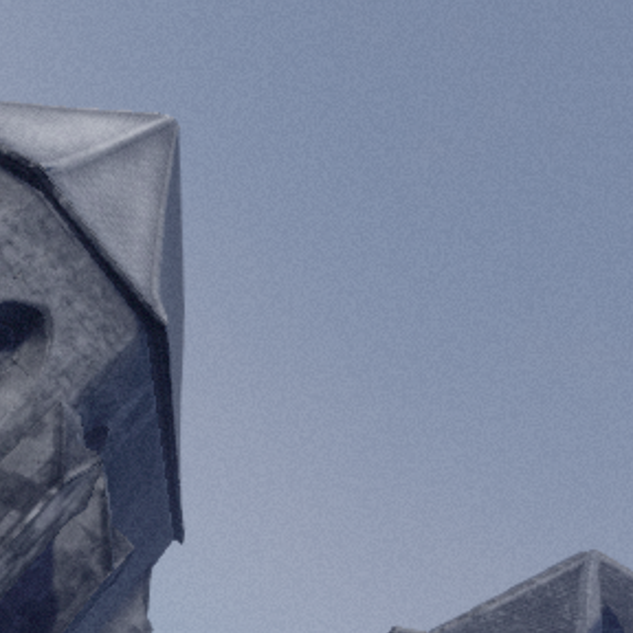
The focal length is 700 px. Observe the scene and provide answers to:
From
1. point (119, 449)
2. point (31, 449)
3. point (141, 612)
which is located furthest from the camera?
point (141, 612)

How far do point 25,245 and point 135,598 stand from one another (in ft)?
37.8

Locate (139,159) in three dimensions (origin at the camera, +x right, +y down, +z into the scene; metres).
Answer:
(-3.19, -2.80, 12.47)

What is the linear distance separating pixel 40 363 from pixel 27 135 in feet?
11.9

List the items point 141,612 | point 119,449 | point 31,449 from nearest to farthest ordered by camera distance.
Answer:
point 31,449 → point 119,449 → point 141,612

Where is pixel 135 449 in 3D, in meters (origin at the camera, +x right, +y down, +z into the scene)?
(-3.36, 2.44, 12.75)

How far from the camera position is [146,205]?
39.5 feet

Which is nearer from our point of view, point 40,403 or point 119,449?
point 40,403

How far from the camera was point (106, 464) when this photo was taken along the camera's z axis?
39.1 ft

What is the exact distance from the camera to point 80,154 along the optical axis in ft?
35.2

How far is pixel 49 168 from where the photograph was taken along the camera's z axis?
31.1 ft

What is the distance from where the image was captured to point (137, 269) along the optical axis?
10921mm

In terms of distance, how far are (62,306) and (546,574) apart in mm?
11741

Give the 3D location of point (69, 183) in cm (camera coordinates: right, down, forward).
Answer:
(-359, -191, 1003)

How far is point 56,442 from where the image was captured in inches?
353

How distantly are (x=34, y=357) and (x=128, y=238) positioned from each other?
2550 millimetres

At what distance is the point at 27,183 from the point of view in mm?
9354

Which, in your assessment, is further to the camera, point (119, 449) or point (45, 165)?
point (119, 449)

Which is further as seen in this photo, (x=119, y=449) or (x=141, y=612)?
(x=141, y=612)

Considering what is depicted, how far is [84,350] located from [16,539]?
277cm

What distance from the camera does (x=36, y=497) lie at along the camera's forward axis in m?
8.40

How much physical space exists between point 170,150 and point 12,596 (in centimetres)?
840

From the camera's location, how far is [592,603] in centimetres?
1401
